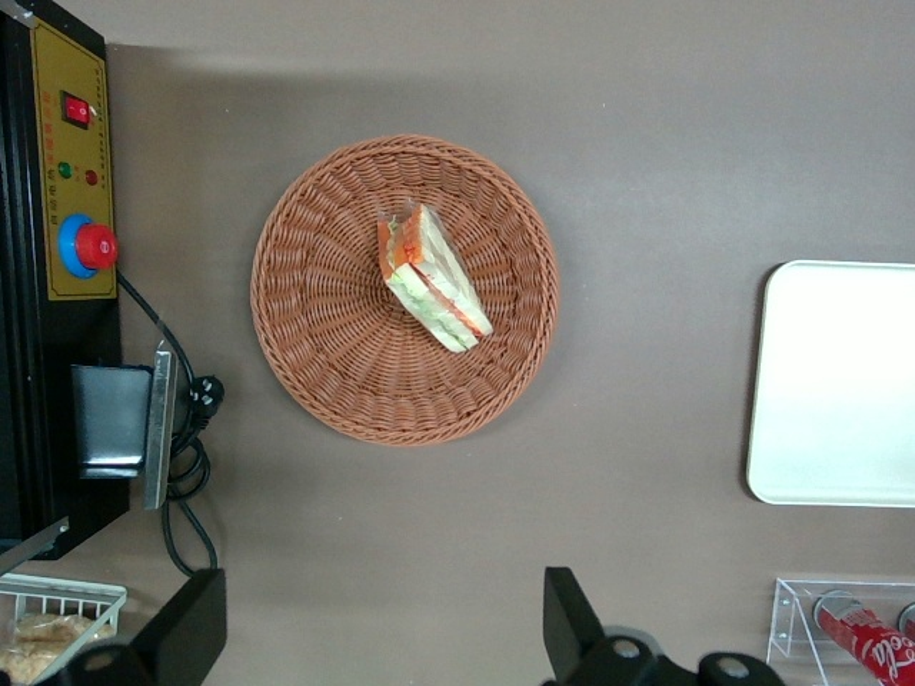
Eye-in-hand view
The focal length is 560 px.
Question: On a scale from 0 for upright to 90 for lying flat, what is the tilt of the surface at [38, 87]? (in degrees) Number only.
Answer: 5

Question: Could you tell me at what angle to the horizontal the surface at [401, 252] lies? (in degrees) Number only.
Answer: 63

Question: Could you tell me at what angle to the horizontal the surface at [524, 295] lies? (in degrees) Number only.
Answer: 53

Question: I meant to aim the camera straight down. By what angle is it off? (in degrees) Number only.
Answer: 6

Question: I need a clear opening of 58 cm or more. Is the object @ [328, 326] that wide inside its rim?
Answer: nope

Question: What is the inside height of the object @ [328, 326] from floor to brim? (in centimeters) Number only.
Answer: 4

